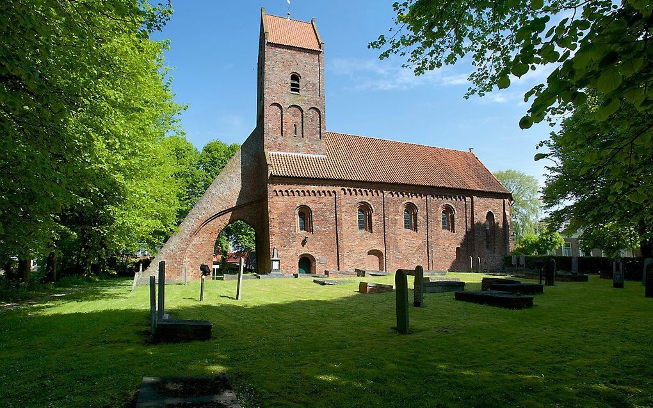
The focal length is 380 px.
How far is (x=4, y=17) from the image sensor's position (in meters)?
5.84

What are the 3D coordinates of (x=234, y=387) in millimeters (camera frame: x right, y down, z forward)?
(-1077, 2151, 4441)

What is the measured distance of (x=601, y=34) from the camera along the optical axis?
3.02 metres

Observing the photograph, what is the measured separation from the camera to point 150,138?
53.3ft

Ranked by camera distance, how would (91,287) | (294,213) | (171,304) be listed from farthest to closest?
(294,213)
(91,287)
(171,304)

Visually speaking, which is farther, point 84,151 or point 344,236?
point 344,236

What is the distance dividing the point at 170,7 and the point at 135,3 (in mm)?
2382

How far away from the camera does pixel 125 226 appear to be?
47.6ft

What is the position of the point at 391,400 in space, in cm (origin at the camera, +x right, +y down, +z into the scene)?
(72, 216, 417)

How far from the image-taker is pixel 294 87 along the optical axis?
28.1m

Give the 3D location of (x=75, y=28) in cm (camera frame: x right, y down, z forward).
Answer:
(-489, -343, 739)

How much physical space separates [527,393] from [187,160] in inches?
1207

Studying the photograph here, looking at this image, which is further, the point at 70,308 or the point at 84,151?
the point at 70,308

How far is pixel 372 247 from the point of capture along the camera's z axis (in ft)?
90.1

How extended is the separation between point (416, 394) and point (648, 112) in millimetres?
4260

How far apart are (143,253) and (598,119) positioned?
4043 centimetres

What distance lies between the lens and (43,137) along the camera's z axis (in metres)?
7.64

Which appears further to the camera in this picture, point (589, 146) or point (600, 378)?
point (589, 146)

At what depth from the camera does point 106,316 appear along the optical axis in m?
9.80

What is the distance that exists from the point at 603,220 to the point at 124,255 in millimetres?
34118

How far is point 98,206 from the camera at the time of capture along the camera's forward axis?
1423 centimetres

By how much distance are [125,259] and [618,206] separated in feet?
115

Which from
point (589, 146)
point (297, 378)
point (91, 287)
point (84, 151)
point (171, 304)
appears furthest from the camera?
point (91, 287)
